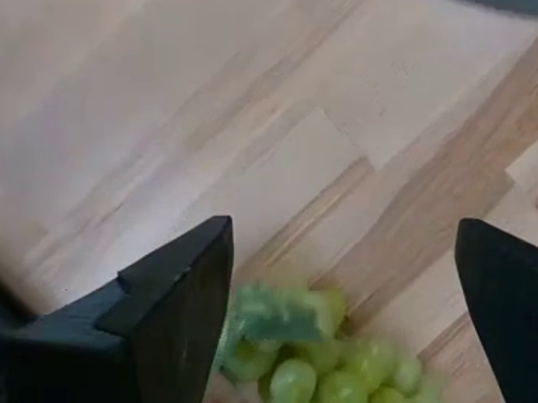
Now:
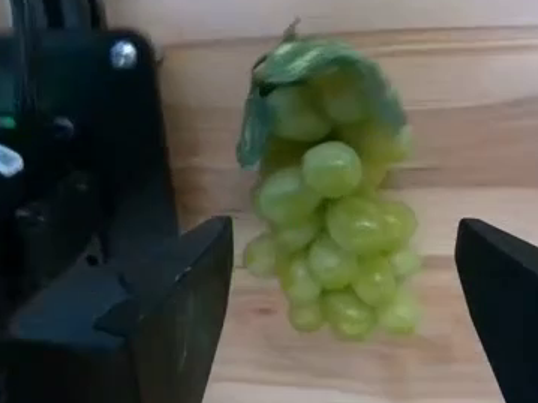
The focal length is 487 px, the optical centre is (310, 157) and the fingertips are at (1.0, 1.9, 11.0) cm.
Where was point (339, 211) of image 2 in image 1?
[325, 397]
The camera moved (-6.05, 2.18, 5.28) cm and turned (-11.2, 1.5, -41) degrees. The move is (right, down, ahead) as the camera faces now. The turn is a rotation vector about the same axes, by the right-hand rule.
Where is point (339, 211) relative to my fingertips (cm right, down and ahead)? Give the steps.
Same point in image 1: (325, 397)
Lens distortion: small
Corrected for the turn = (325, 397) rotated by (11.2, -1.5, 41) degrees = (193, 247)
Disparity in x = 193 - 339 = -146 px
Pixels from centre = 193 - 310 = -117 px
Depth = (focal length * move right - pixels from centre * move ahead) / disparity = (487 * (-6.05) - (-117) * 5.28) / (-146) = (-2946.35 - (-617.76)) / (-146) = -2328.59 / (-146) = 15.9 cm
Right of the camera = (x - centre x) * depth / focal length = (339 - 310) * 15.9 / 487 = 0.9 cm
Down from the camera = (y - centre y) * depth / focal length = (211 - 157) * 15.9 / 487 = 1.8 cm
Offset = (right, down, depth) - fingertips = (0.9, 1.8, 15.9) - (1.0, 1.9, 11.0) = (-0.1, -0.1, 4.9) cm
Between the fingers? no
